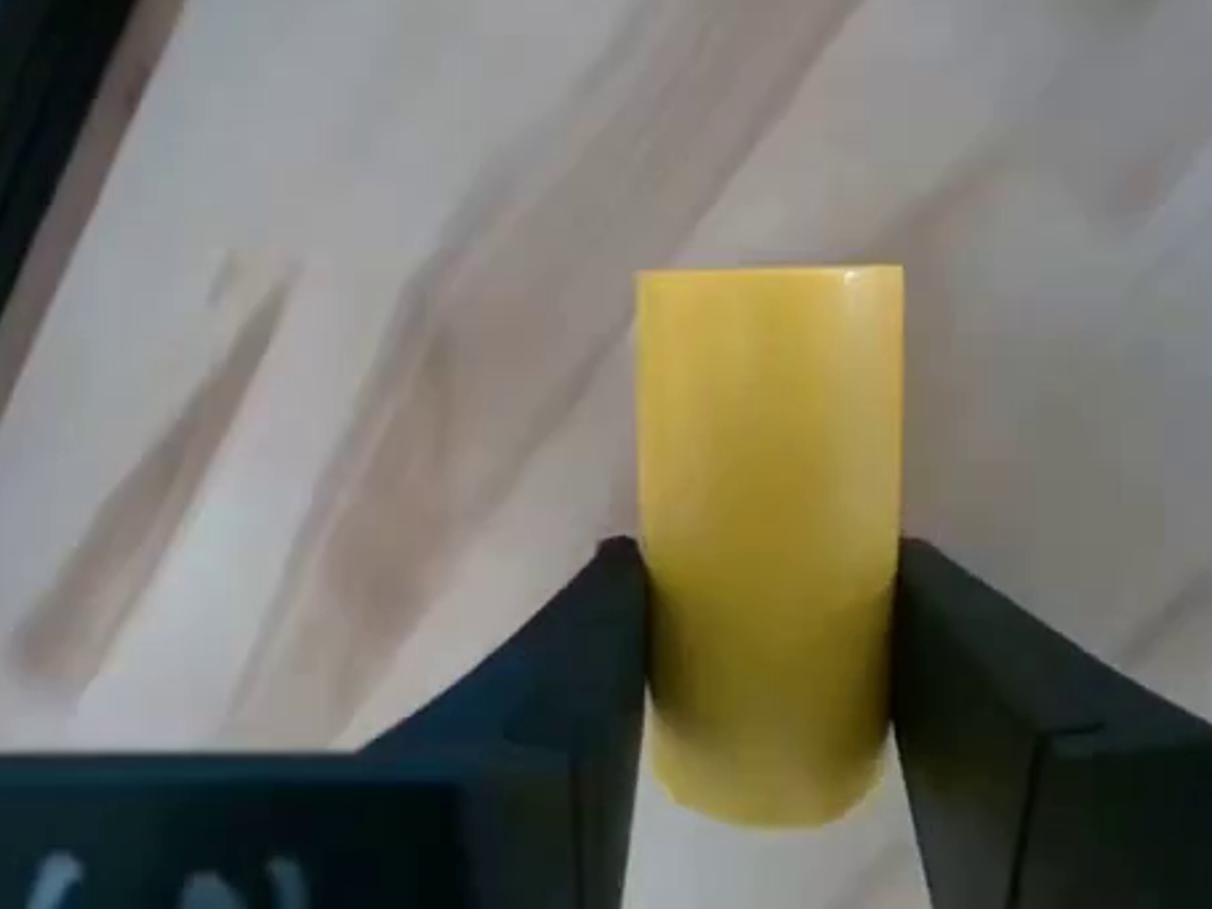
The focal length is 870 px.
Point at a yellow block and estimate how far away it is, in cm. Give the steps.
Pixel: (768, 345)
Opposite edges: (769, 270), (769, 825)
Span in pixels = 825 - 270 = 555 px
Real span ≈ 6.0 cm
Depth = focal length × real span / span in pixels = 870 × 6.0 / 555 = 9.4 cm
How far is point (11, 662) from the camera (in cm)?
17.4
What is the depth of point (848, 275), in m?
0.086
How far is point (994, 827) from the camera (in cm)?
7.0
